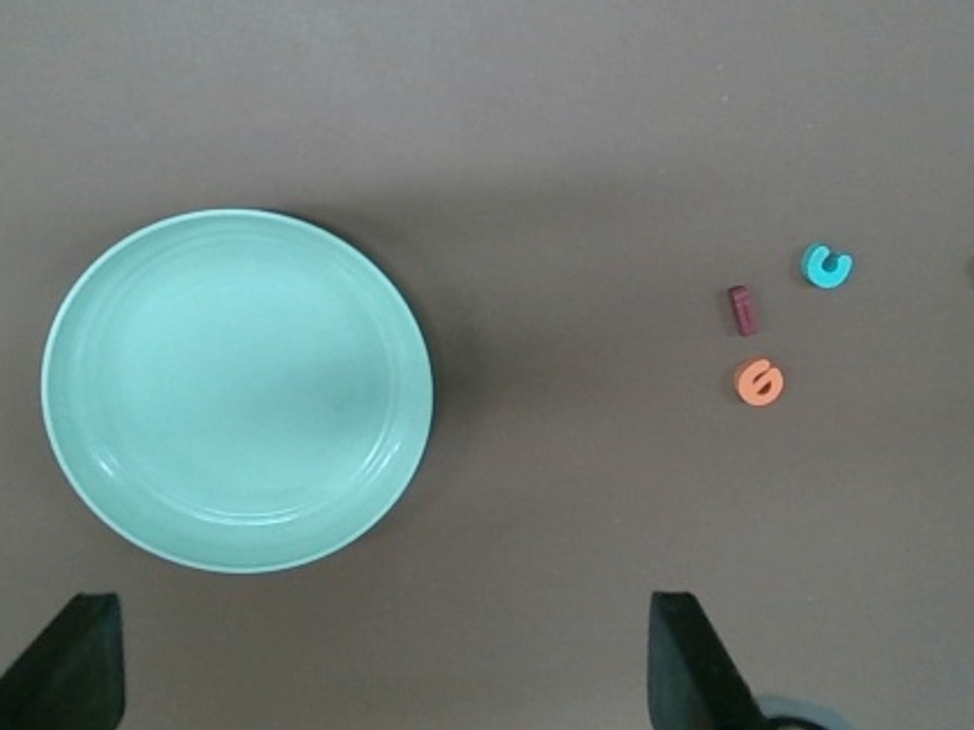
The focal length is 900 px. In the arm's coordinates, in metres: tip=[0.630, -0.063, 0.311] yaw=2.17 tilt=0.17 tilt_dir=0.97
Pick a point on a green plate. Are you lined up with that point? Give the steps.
Green plate: pixel (236, 390)
Spot straight below the gripper: (387, 247)
Offset right in the picture ≈ -0.083 m
Offset up in the picture ≈ -0.073 m
Picture right, in the arm's axes = (cos(yaw), sin(yaw)) = (cos(2.17), sin(2.17)) = (-0.564, 0.826)
Picture up, in the arm's axes = (-sin(yaw), cos(yaw)) = (-0.826, -0.564)
Move = offset right × picture right + offset up × picture up = -0.083 × (-0.564, 0.826) + (-0.073) × (-0.826, -0.564) = (0.107, -0.027) m
Goal = tip + move = (0.630, -0.063) + (0.107, -0.027) = (0.737, -0.090) m
Length of the move = √(0.107² + (-0.027)²) = 0.110 m
Lined up (within 0.02 m)? 0.110 ≥ 0.02, so no
